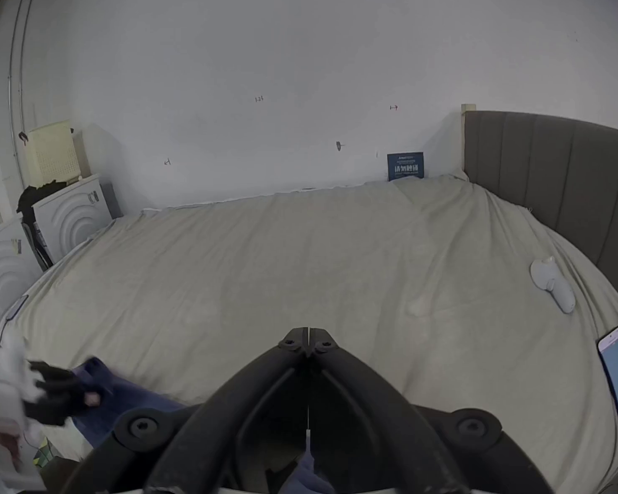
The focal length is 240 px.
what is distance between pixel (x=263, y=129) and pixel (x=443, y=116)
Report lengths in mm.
869
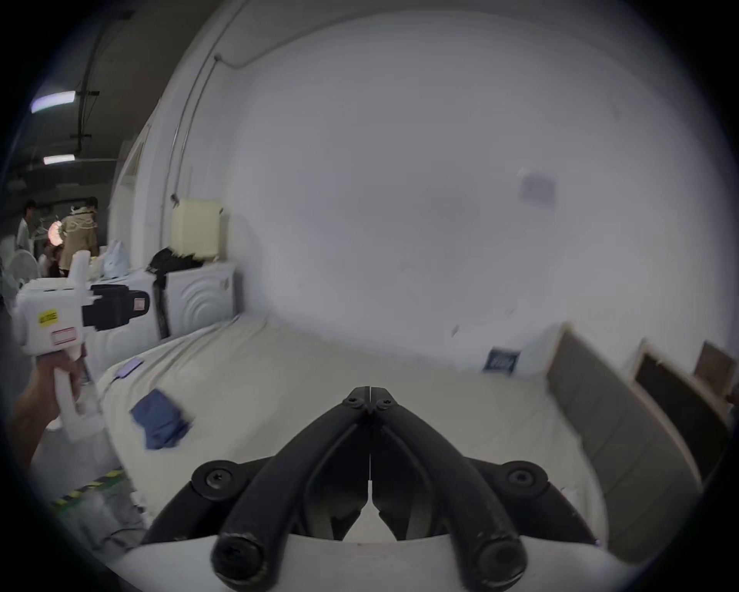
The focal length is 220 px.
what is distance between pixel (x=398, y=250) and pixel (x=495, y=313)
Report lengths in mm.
620
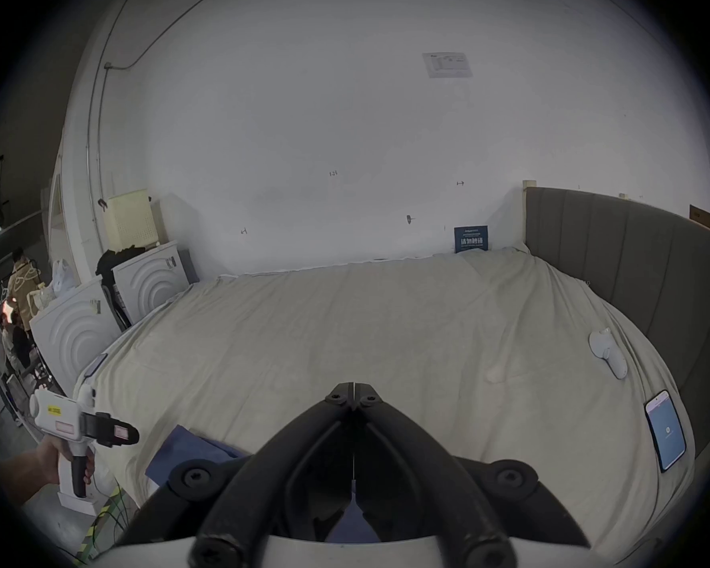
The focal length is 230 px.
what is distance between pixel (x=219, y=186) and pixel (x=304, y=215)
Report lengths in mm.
645
